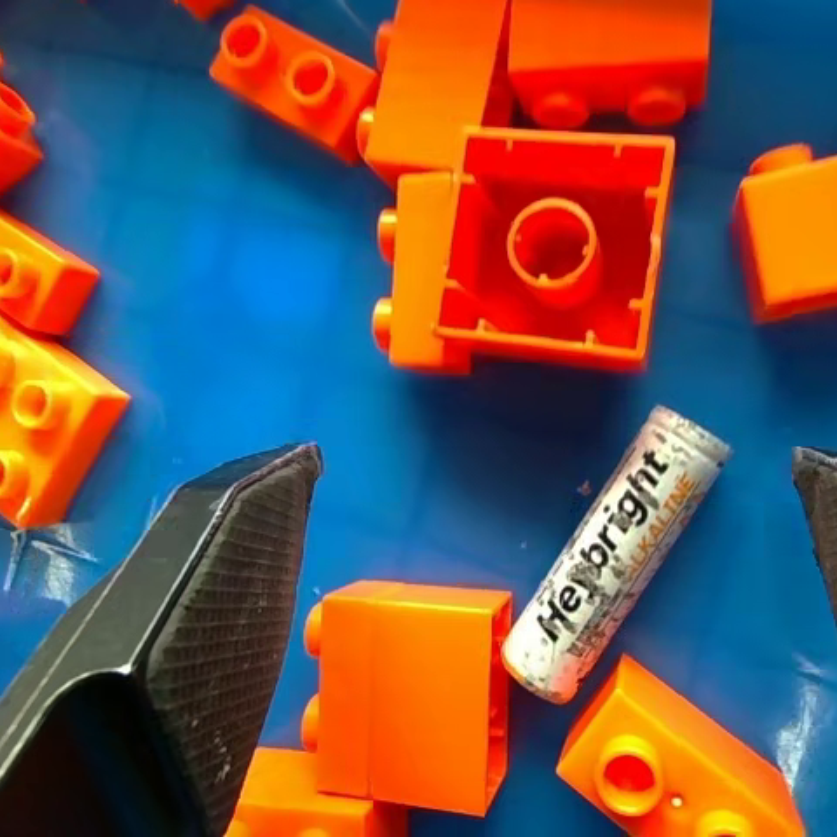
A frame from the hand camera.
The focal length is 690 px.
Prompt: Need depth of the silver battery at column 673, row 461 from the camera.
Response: About 105 mm

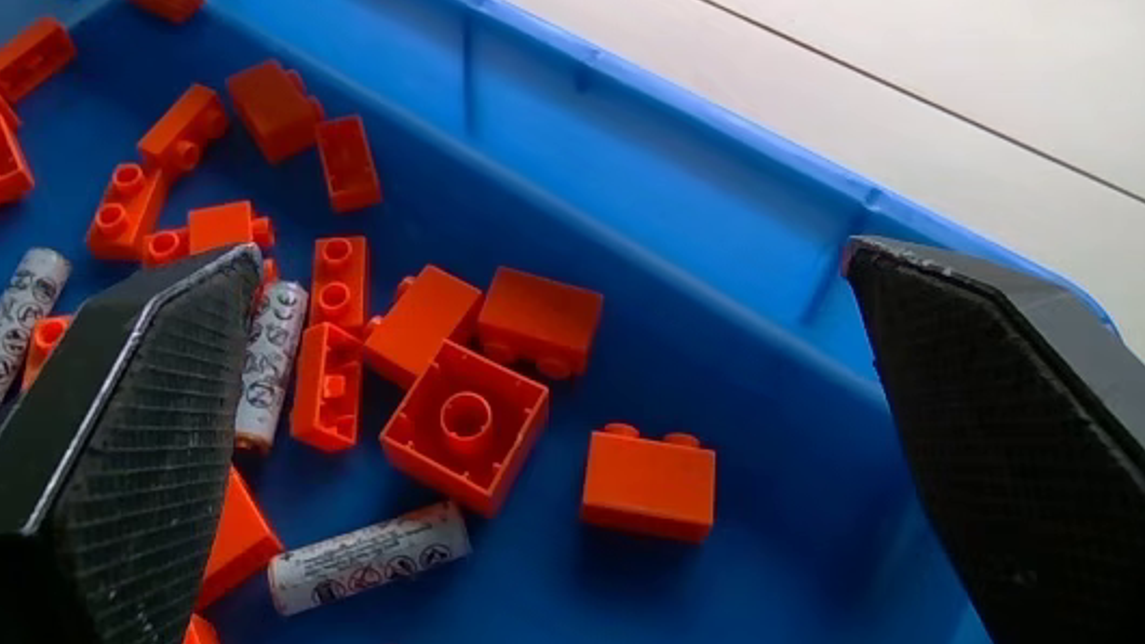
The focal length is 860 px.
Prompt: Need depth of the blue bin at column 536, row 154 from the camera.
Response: About 257 mm

